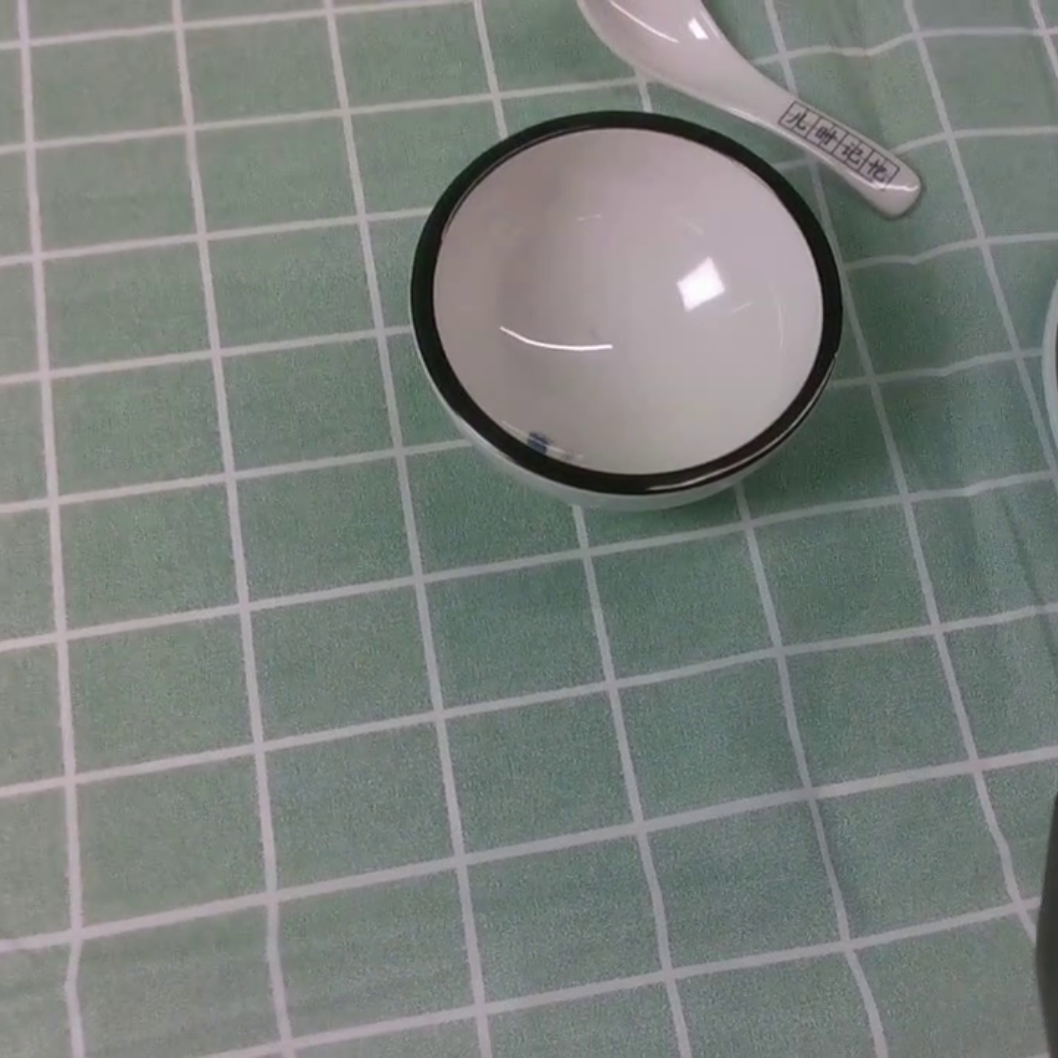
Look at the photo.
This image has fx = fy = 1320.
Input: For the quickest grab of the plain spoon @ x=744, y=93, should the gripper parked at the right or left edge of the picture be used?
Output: right
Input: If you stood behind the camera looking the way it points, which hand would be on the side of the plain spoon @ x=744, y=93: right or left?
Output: right
